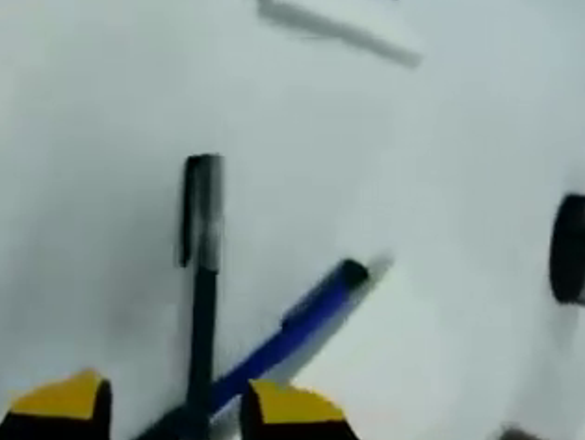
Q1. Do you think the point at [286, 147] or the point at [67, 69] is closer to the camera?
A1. the point at [67, 69]

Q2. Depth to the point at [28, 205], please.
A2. 11.8 cm

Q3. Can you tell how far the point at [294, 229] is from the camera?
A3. 15.7 cm

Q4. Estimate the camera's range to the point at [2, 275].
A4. 11.4 cm

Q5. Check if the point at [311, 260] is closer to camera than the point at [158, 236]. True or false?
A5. false

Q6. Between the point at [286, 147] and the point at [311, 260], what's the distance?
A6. 4.6 cm

